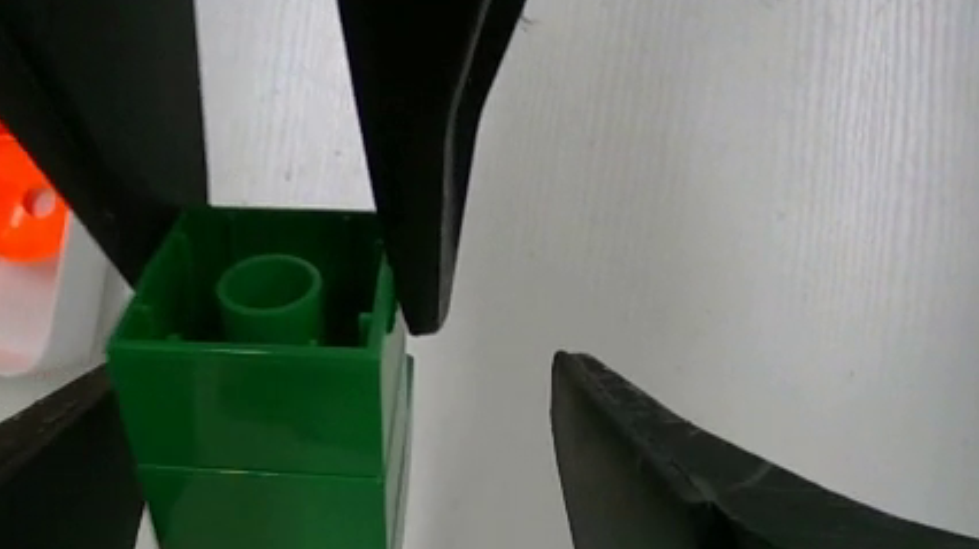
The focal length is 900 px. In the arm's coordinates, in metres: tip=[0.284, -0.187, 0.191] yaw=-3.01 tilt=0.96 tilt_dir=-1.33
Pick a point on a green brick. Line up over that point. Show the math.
Green brick: at (210, 400)
Spot straight below the gripper: (348, 372)
Gap right in the image ~ -0.008 m
Gap up in the image ~ -0.001 m
Image right, in the arm's axes = (cos(yaw), sin(yaw)) = (cos(-3.01), sin(-3.01)) = (-0.991, -0.131)
Image up, in the arm's axes = (-sin(yaw), cos(yaw)) = (0.131, -0.991)
Move = gap right * image right + gap up * image up = -0.008 * (-0.991, -0.131) + (-0.001) * (0.131, -0.991) = (0.008, 0.002) m
New position = tip + move = (0.284, -0.187) + (0.008, 0.002) = (0.292, -0.185) m
Distance to move = sqrt(0.008**2 + 0.002**2) = 0.008 m
Lined up before the move (within 0.02 m)? 0.008 < 0.02, so yes
